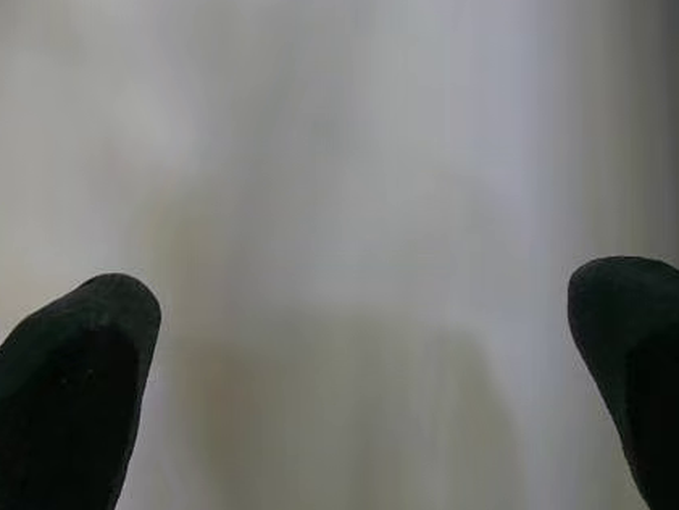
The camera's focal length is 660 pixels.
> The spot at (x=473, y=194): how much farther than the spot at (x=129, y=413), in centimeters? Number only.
8.5
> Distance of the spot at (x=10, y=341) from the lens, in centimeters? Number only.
7.9
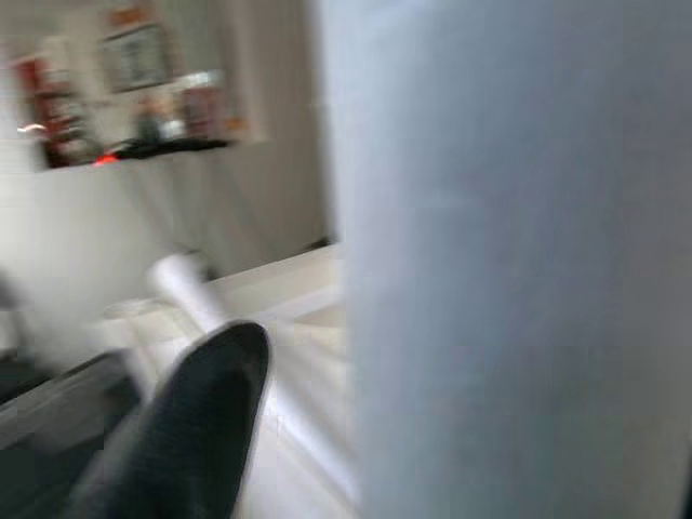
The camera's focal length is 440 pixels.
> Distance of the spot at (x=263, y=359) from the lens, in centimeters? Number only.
9.0
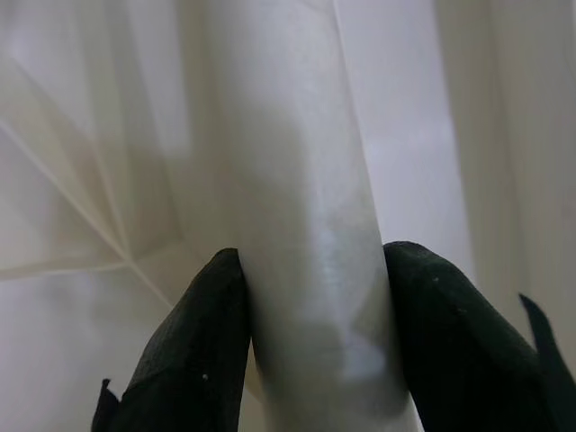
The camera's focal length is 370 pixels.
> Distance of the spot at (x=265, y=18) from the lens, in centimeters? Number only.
7.2
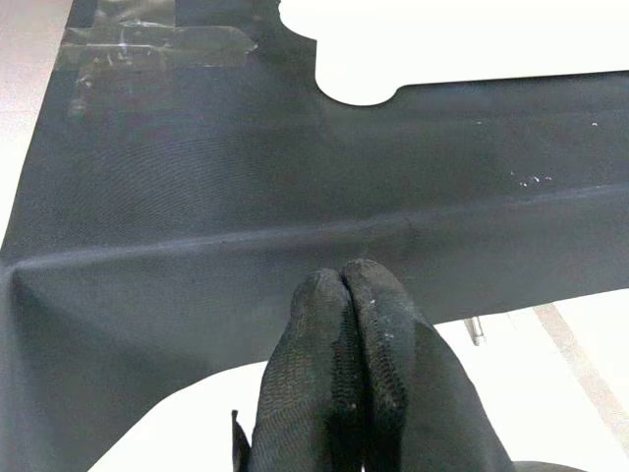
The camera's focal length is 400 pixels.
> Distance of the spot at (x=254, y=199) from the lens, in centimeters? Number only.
20.5
